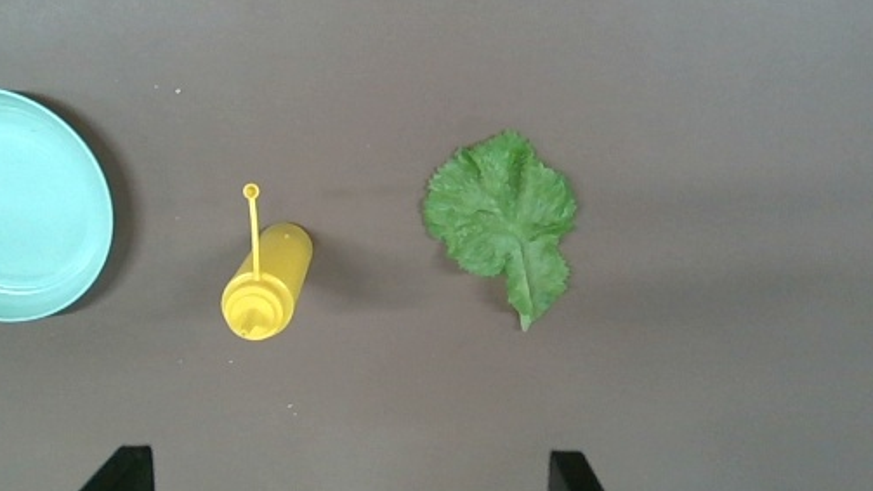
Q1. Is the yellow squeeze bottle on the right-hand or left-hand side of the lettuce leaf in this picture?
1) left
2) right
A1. 1) left

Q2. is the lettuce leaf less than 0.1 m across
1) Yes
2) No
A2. 2) No

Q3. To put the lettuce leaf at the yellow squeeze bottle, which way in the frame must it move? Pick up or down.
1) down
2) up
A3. 1) down

